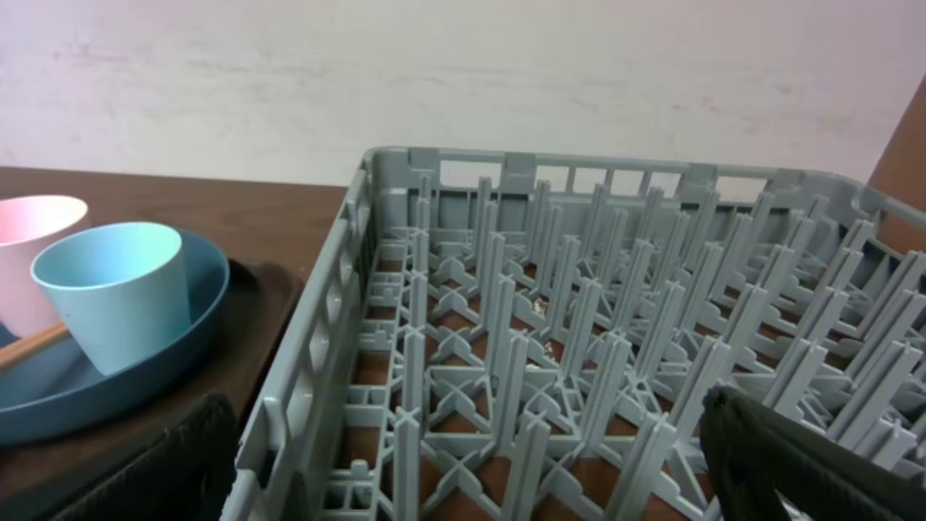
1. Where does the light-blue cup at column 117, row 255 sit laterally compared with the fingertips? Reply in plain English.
The lateral offset of the light-blue cup from the gripper fingertips is 9.0 inches to the left.
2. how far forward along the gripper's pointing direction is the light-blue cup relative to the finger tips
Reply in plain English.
For the fingertips to be even with the light-blue cup, the arm must advance 8.2 inches.
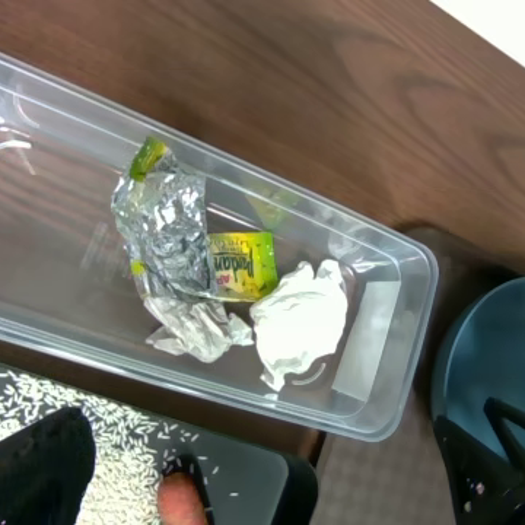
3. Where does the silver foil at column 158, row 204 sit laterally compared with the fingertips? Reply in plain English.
The lateral offset of the silver foil at column 158, row 204 from the gripper fingertips is 3.5 inches to the left.
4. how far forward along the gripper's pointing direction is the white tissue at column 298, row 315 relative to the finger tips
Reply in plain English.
For the fingertips to be even with the white tissue at column 298, row 315, the arm must advance 9.0 inches.
